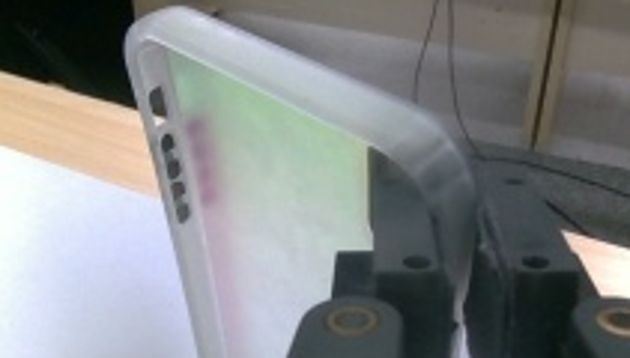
the point at column 404, row 31 observed depth: 1.52 m.
the point at column 91, row 240 z distance from camera: 0.40 m.
camera proximity the point at column 604, row 28 vs the point at column 622, row 105: The point at column 604, row 28.
range to the point at column 506, row 73: 1.54 m.
closer: the point at column 622, row 210 or the point at column 40, row 252: The point at column 40, row 252.
the point at column 622, row 210 distance from the point at column 404, row 31: 0.66 m.
measured distance the point at column 40, row 252 to the point at column 506, row 73: 1.34 m.
